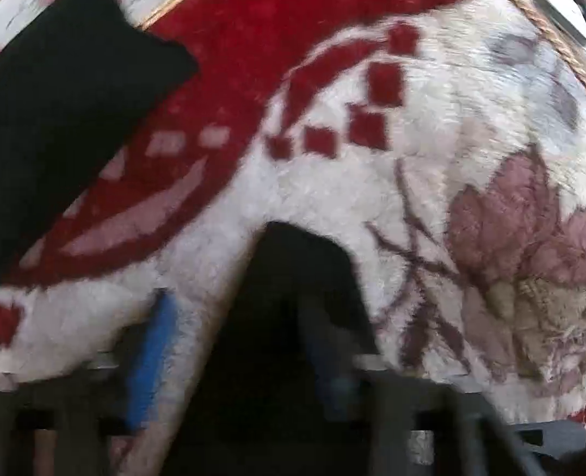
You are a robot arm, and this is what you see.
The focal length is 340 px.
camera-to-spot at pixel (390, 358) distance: 14 cm
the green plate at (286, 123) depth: green plate not visible
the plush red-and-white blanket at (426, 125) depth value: 18 cm
